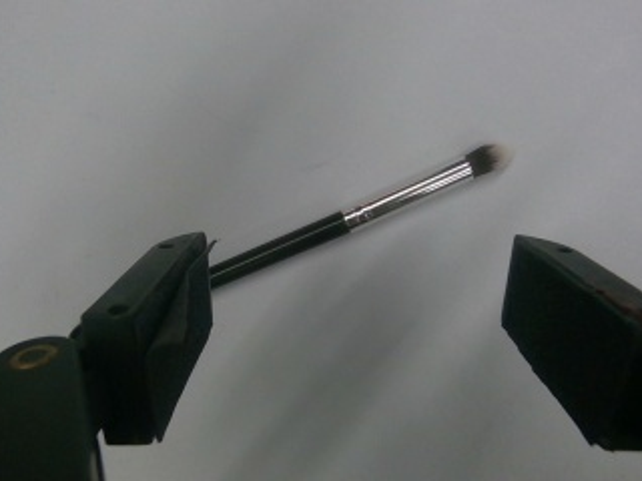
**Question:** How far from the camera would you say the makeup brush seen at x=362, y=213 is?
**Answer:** approximately 13.9cm

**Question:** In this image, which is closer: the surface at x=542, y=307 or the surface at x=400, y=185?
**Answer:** the surface at x=542, y=307

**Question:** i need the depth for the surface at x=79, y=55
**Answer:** approximately 14.8cm

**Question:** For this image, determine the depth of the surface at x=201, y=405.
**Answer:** approximately 14.8cm

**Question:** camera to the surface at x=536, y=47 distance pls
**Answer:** approximately 13.1cm

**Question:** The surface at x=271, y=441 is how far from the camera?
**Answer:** approximately 14.5cm

